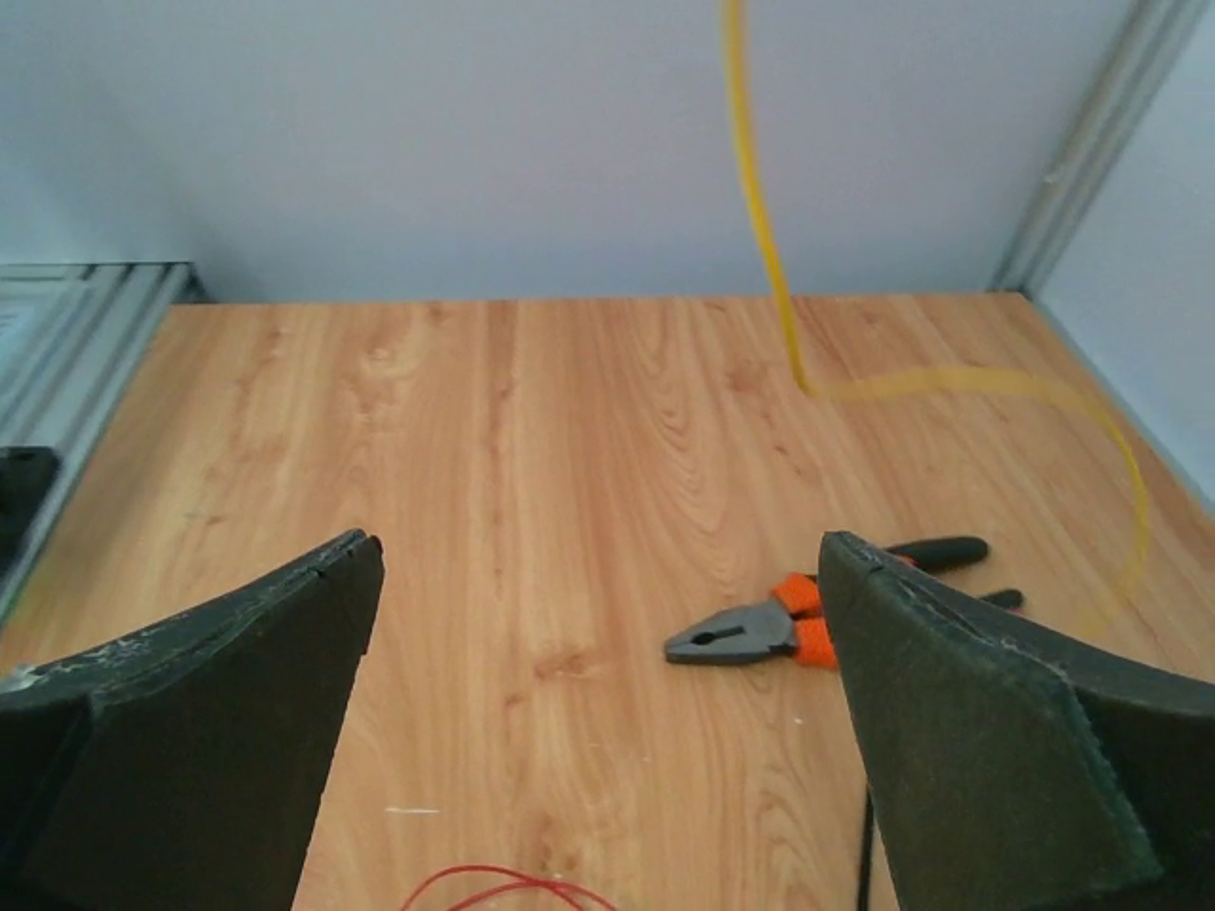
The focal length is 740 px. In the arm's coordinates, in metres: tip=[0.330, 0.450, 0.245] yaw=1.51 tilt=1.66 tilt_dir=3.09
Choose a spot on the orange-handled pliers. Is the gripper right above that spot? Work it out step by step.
Orange-handled pliers: pixel (798, 631)
Going straight down, the gripper lands at: (545, 880)
Offset right in the image: about 0.123 m
Offset up in the image: about 0.113 m
Image right, in the arm's axes = (cos(yaw), sin(yaw)) = (cos(1.51), sin(1.51)) = (0.061, 0.998)
Image up, in the arm's axes = (-sin(yaw), cos(yaw)) = (-0.998, 0.061)
Move = offset right * image right + offset up * image up = 0.123 * (0.061, 0.998) + 0.113 * (-0.998, 0.061) = (-0.105, 0.130) m
New position = tip + move = (0.330, 0.450) + (-0.105, 0.130) = (0.225, 0.580) m
Length of the move = sqrt((-0.105)^2 + 0.130^2) = 0.167 m
Lined up (within 0.02 m)? 0.167 >= 0.02, so no
